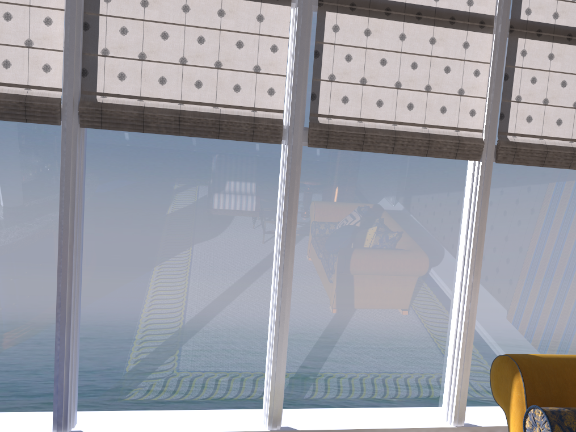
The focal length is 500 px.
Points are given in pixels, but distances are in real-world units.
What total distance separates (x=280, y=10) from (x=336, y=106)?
76cm

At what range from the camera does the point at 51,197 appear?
2303cm

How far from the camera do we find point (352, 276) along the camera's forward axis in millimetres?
26002

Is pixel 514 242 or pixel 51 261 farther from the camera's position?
pixel 514 242

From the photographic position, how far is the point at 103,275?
76.0 feet

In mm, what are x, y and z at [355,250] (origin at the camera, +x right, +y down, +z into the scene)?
(3537, 1782, 26250)

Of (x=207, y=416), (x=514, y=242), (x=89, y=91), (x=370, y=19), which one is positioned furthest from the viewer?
(x=514, y=242)

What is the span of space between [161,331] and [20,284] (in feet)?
20.9

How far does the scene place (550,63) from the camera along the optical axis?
3.87 metres

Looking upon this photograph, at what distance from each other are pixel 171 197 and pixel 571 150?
2240 centimetres

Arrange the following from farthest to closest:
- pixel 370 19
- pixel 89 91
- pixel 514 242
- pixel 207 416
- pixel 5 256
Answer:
pixel 514 242, pixel 5 256, pixel 207 416, pixel 370 19, pixel 89 91

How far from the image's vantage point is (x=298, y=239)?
84.9 feet

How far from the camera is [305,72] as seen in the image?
11.7 ft

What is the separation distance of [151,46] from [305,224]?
898 inches

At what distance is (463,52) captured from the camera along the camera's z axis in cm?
375

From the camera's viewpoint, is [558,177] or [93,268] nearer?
[93,268]

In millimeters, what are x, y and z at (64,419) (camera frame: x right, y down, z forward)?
(-1552, 1415, 3524)

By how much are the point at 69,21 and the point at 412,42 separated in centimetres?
235

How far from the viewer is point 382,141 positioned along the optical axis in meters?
3.67

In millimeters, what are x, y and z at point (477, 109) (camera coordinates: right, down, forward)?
(1442, -807, 3809)

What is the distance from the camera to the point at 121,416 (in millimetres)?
5734

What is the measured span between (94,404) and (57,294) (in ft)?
73.0

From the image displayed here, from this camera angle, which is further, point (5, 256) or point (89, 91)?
point (5, 256)
